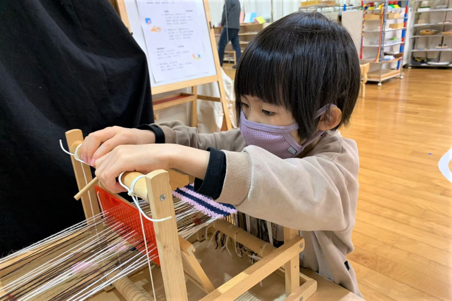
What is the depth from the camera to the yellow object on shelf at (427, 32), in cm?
523.4
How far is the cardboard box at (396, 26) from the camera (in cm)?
461.3
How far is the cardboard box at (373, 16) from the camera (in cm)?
435.2
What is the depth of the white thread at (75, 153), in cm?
65.6
